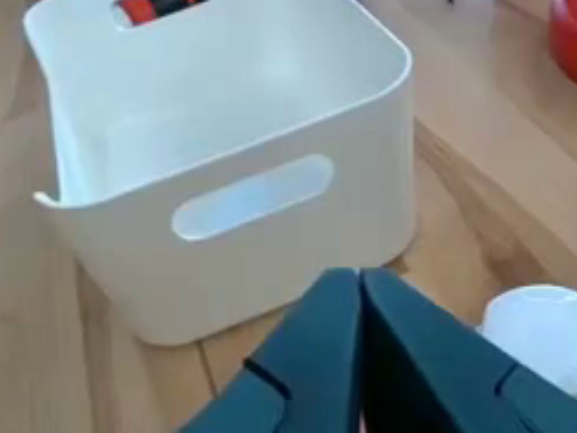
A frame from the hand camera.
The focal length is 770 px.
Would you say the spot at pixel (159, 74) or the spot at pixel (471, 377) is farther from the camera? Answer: The spot at pixel (159, 74).
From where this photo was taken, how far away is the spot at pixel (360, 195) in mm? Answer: 277 millimeters.
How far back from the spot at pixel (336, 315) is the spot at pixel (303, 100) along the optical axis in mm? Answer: 317 millimeters.
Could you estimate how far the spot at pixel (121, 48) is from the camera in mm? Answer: 411 millimeters.
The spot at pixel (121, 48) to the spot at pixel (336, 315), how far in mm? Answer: 350 millimeters.
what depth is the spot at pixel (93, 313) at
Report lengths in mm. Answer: 326 millimeters.
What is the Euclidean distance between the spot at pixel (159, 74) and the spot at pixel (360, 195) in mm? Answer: 190 millimeters.
